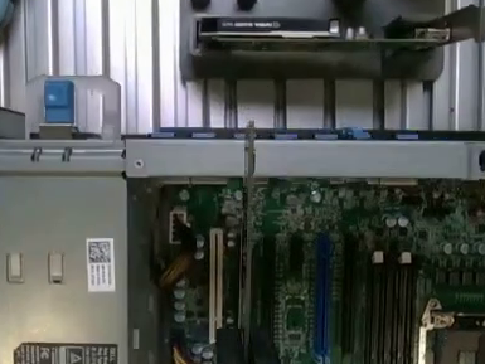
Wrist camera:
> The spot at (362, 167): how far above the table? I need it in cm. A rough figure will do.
17 centimeters.
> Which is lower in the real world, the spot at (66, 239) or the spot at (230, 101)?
The spot at (230, 101).
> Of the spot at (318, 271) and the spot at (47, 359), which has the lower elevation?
The spot at (318, 271).
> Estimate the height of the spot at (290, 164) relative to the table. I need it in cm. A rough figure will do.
17 centimeters.
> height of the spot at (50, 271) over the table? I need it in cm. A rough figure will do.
16 centimeters.
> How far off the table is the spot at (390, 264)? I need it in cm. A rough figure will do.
2 centimeters.
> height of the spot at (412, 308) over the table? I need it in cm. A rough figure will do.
2 centimeters.
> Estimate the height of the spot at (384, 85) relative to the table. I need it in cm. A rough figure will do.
0 centimeters.
